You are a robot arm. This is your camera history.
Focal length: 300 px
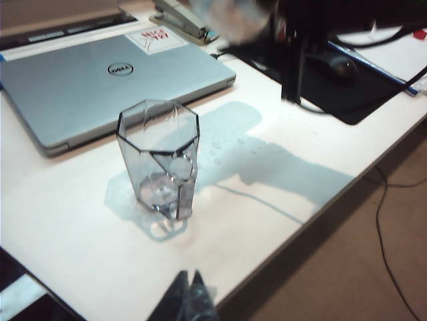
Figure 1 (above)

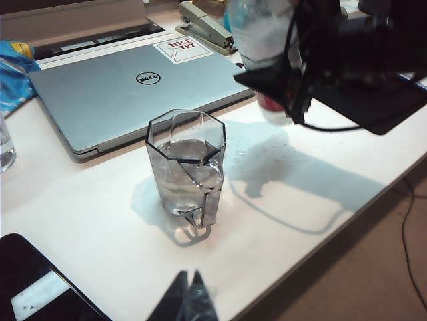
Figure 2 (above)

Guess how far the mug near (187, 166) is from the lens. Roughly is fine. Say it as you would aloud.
Twenty-seven centimetres.
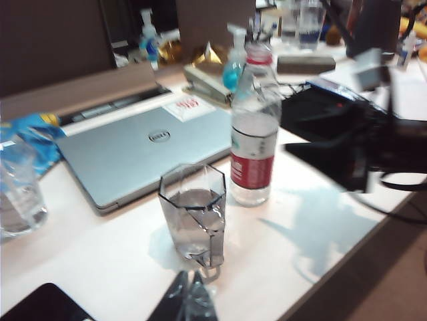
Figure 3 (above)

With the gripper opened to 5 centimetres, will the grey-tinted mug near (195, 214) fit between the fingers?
No.
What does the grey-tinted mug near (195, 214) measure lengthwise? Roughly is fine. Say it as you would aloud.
Twelve centimetres.
